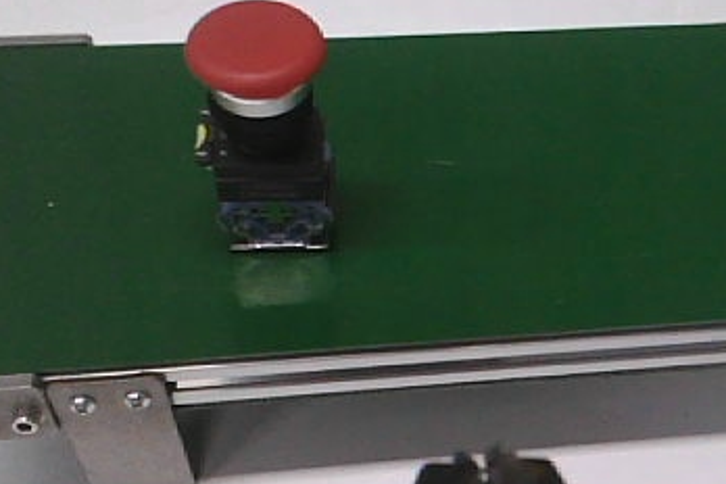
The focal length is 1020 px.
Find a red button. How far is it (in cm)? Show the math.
Location: (253, 49)
Opposite edges: (186, 50), (326, 50)
Span in the image = 326 − 186 = 140 px
Actual span ≈ 3.8 cm
Distance = focal length × actual span / span in the image = 1020 × 3.8 / 140 = 27.7 cm
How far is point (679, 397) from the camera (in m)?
0.39
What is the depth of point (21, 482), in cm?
35.2
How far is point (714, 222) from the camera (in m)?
0.35
